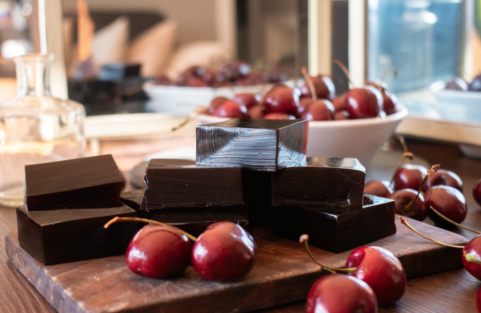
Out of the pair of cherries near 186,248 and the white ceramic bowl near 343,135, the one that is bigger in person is the white ceramic bowl.
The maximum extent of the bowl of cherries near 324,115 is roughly 13 cm.
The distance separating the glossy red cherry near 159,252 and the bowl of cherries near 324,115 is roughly 19 cm.
